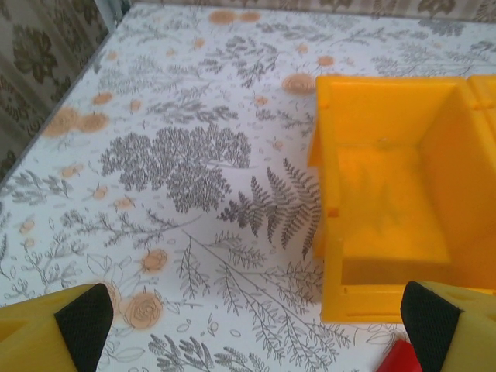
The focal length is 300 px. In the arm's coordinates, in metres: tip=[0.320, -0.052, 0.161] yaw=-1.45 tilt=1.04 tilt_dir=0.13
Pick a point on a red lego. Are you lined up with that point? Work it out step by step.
Red lego: at (399, 360)
Where the gripper would land if lowered straight down: (260, 347)
Error right in the image ≈ 0.092 m
Error up in the image ≈ -0.010 m
Image right, in the arm's axes = (cos(yaw), sin(yaw)) = (cos(-1.45), sin(-1.45)) = (0.121, -0.993)
Image up, in the arm's axes = (-sin(yaw), cos(yaw)) = (0.993, 0.121)
Move = error right × image right + error up × image up = 0.092 × (0.121, -0.993) + (-0.010) × (0.993, 0.121) = (0.001, -0.093) m
Goal = tip + move = (0.320, -0.052) + (0.001, -0.093) = (0.321, -0.145) m
Length of the move = √(0.001² + (-0.093)²) = 0.093 m
Lined up (within 0.02 m)? 0.093 ≥ 0.02, so no
